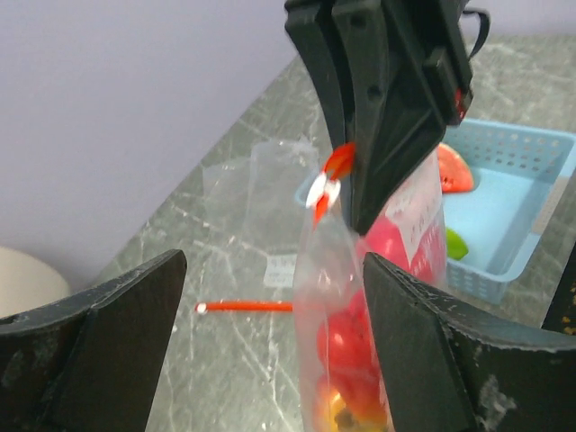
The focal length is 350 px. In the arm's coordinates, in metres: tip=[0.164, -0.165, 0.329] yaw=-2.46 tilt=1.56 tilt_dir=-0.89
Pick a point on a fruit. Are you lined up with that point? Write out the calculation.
Fruit: at (456, 179)
Where the gripper would land if it went straight down: (337, 327)
Gap right in the picture ≈ 0.136 m
Gap up in the picture ≈ 0.277 m
Picture right, in the arm's axes = (cos(yaw), sin(yaw)) = (cos(-2.46), sin(-2.46)) = (-0.777, -0.630)
Picture up, in the arm's axes = (-sin(yaw), cos(yaw)) = (0.630, -0.777)
Move = gap right · picture right + gap up · picture up = 0.136 · (-0.777, -0.630) + 0.277 · (0.630, -0.777) = (0.069, -0.301) m
New position = tip + move = (0.164, -0.165) + (0.069, -0.301) = (0.233, -0.466) m
Distance to move = √(0.069² + (-0.301)²) = 0.309 m
Lined up (within 0.02 m)? 0.309 ≥ 0.02, so no
